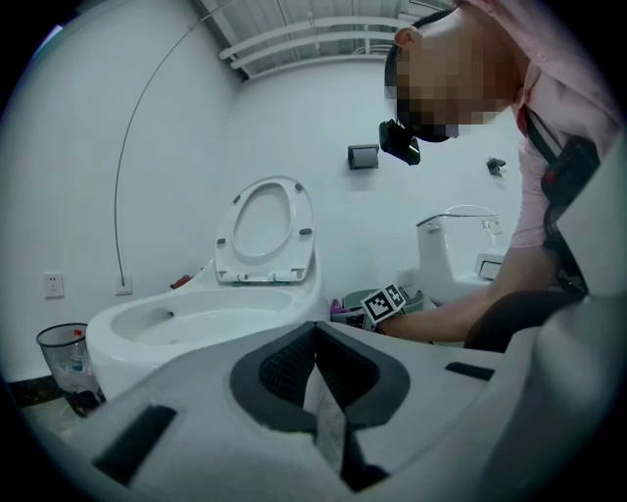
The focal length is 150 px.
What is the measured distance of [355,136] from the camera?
827mm

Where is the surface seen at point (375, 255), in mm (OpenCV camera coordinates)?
(337, 34, 769)

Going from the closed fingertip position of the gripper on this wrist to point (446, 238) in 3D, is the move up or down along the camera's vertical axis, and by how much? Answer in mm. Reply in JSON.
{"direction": "up", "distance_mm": 89}

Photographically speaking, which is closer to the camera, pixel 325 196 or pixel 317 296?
pixel 317 296

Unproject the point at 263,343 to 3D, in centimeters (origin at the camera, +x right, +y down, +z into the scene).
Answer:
(-2.7, 5.1, 6.9)

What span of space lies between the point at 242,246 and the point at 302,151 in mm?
774

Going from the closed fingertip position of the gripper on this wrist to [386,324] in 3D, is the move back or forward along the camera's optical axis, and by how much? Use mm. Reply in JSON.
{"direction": "forward", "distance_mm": 202}

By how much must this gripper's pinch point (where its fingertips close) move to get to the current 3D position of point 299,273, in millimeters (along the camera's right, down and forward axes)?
(-48, 13, 294)

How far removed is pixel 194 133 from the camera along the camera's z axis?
0.721m

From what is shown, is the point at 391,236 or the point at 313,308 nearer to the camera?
the point at 313,308

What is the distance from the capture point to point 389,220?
0.768 metres

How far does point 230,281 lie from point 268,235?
0.199 m

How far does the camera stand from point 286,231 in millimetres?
469

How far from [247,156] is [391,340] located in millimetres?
1278

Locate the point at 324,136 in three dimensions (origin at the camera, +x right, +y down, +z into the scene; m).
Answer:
(0.074, -0.764, 0.860)

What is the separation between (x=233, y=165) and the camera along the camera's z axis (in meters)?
0.965

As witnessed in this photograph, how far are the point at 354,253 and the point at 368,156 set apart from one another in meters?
0.550

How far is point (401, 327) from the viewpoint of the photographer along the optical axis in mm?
290

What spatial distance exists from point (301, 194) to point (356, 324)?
437 millimetres

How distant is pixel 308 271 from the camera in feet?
1.333

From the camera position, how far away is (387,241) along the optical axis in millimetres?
764

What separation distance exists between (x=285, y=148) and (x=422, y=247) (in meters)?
1.016

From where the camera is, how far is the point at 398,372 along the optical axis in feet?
0.141

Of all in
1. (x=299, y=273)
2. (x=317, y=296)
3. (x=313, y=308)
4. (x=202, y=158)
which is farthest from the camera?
(x=202, y=158)

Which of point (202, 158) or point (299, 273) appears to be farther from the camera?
point (202, 158)

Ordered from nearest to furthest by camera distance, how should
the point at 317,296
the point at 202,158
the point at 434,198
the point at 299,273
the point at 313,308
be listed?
the point at 313,308
the point at 317,296
the point at 299,273
the point at 434,198
the point at 202,158

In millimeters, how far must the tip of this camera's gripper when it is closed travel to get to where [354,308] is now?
361
